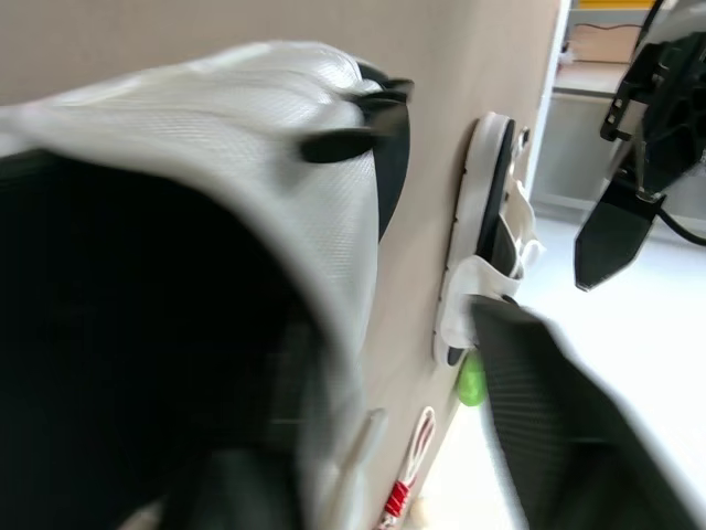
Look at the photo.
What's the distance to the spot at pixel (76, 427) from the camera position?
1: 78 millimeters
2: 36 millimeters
1: 78 millimeters

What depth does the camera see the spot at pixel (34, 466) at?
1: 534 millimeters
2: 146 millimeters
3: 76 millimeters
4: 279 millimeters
3: 76 millimeters

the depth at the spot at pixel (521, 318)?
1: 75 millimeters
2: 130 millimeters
1: 75 millimeters

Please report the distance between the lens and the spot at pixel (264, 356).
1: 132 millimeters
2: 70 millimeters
2: 70 millimeters

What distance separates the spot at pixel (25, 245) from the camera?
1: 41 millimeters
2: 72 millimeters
2: 72 millimeters

